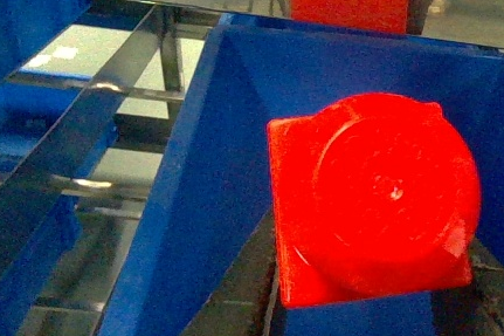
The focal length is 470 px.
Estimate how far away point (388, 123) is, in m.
0.072
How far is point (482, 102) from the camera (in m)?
0.568
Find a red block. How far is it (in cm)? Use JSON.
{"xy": [375, 180], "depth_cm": 6.8}
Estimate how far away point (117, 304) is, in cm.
23.6
